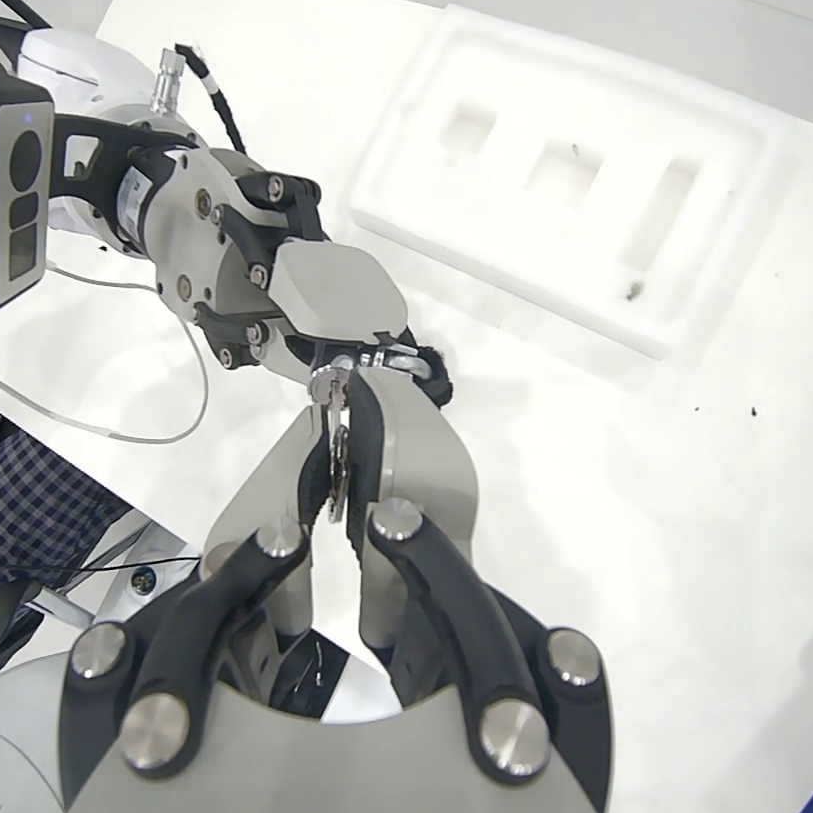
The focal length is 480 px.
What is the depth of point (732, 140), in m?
0.36
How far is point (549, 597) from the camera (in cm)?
41.3
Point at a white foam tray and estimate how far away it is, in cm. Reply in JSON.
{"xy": [583, 179], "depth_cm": 39.2}
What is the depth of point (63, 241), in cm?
55.0
